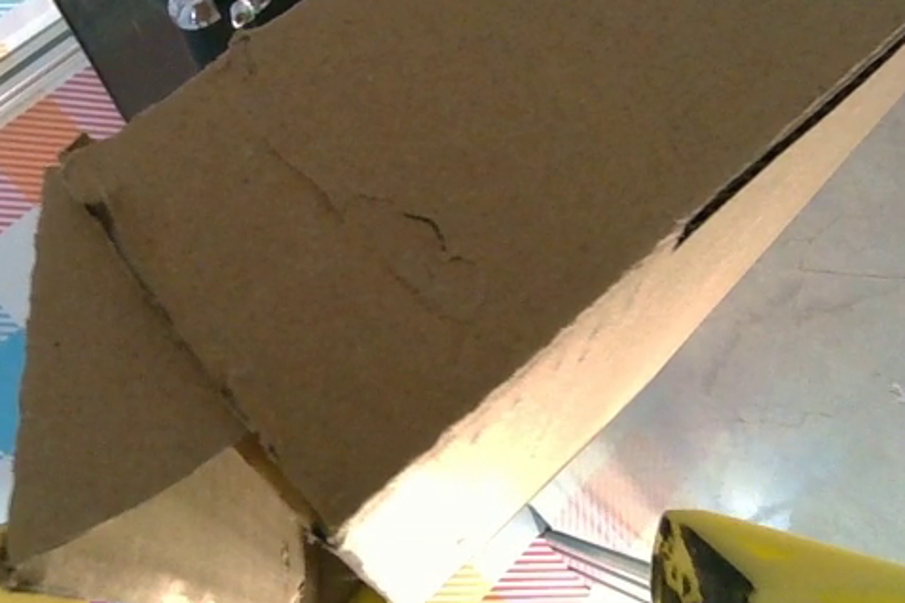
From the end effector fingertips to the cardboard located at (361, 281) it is 37 mm.
